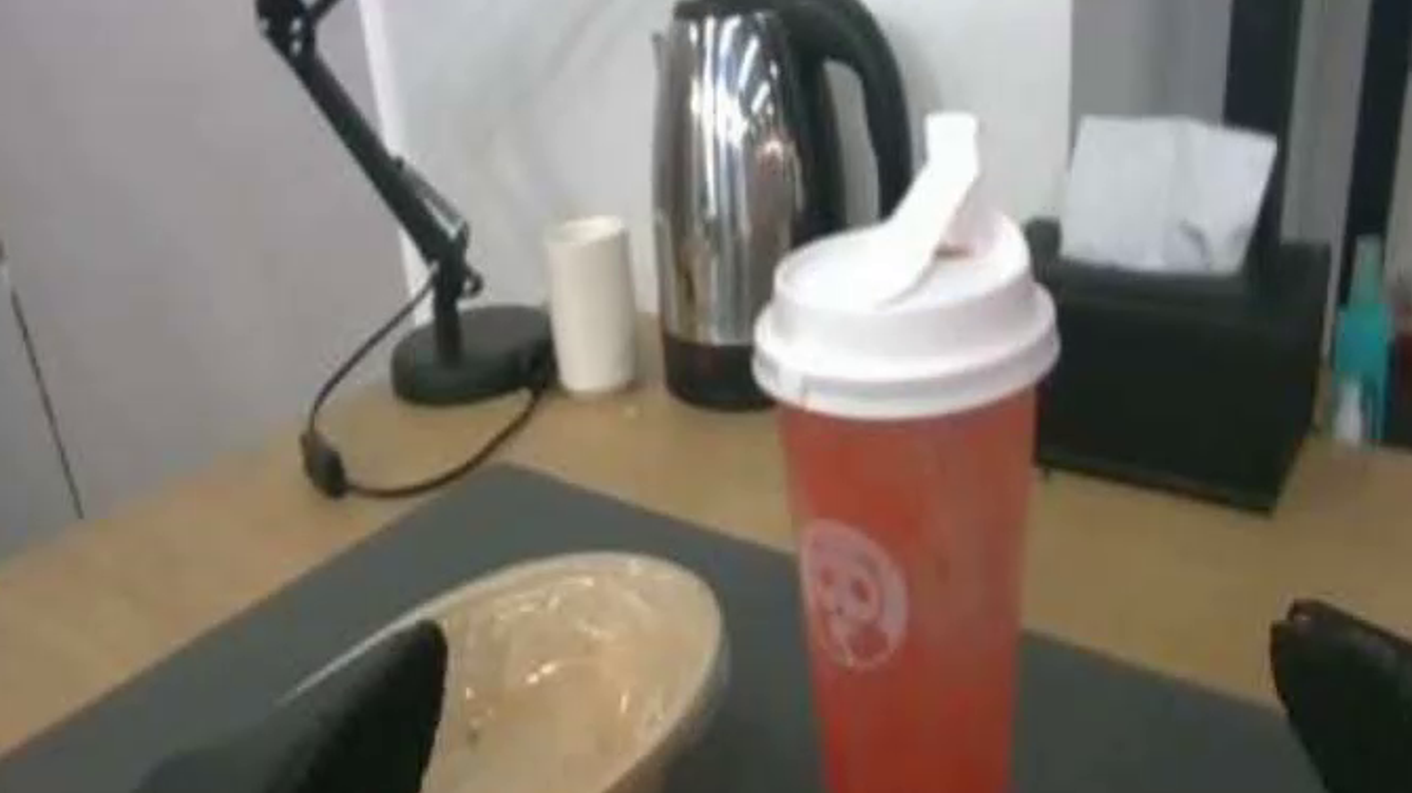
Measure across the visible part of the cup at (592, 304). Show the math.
True size ≈ 6.7 cm
Edges: (549, 307), (633, 302)
Apparent size = √((633 − 549)² + (307 − 302)²) = 84 px
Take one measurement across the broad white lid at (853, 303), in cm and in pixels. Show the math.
True size ≈ 8.0 cm
Edges: (757, 344), (1020, 234)
Apparent size = √((1020 − 757)² + (344 − 234)²) = 285 px
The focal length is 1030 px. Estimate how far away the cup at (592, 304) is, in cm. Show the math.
Depth = focal length × true size / apparent size = 1030 × 6.7 / 84 = 82.2 cm
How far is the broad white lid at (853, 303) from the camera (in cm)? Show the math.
Depth = focal length × true size / apparent size = 1030 × 8.0 / 285 = 28.9 cm
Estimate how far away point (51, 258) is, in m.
1.065
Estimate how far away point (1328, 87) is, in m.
1.094
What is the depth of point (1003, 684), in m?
0.315
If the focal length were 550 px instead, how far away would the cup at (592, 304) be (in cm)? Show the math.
Depth = focal length × true size / apparent size = 550 × 6.7 / 84 = 43.9 cm
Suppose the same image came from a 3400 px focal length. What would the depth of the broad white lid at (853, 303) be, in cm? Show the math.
Depth = focal length × true size / apparent size = 3400 × 8.0 / 285 = 95.4 cm
